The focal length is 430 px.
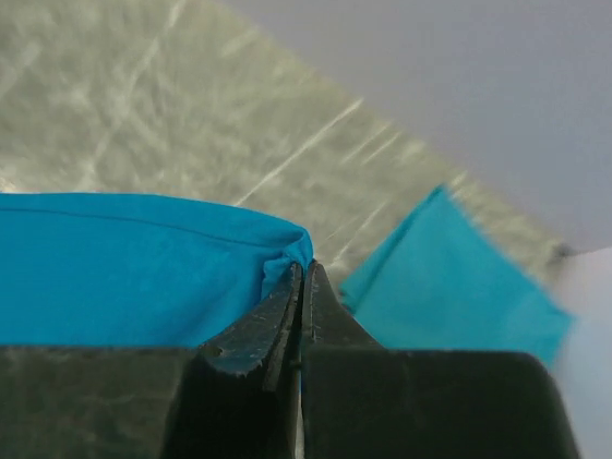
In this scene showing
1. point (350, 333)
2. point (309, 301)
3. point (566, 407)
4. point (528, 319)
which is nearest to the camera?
point (350, 333)

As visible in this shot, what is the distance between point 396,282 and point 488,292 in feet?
0.393

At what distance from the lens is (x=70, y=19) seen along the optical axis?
460 millimetres

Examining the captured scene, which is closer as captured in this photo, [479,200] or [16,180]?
[16,180]

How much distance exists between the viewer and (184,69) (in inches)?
18.92

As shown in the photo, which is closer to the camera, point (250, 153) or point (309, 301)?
point (309, 301)

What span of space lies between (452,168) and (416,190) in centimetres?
6.5

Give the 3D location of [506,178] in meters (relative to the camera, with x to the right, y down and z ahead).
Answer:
(0.249, -0.063, 0.520)

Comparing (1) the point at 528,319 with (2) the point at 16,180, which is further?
(1) the point at 528,319

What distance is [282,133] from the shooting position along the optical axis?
49.3cm

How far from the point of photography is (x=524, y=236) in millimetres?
551

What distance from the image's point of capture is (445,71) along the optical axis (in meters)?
0.432

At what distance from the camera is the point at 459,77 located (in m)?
0.429

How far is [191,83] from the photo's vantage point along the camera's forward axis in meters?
0.479

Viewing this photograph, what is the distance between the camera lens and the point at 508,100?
0.423m

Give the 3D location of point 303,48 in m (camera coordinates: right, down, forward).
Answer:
(-0.002, -0.216, 0.507)

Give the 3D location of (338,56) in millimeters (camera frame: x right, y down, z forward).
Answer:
(38, -200, 489)

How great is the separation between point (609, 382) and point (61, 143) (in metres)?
0.602

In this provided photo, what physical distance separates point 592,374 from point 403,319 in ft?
0.701

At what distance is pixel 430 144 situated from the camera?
1.771 feet

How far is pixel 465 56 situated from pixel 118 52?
36.4cm

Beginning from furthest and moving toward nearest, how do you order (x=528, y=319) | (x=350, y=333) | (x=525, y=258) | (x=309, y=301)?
(x=525, y=258) → (x=528, y=319) → (x=309, y=301) → (x=350, y=333)

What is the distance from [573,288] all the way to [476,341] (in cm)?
18.2
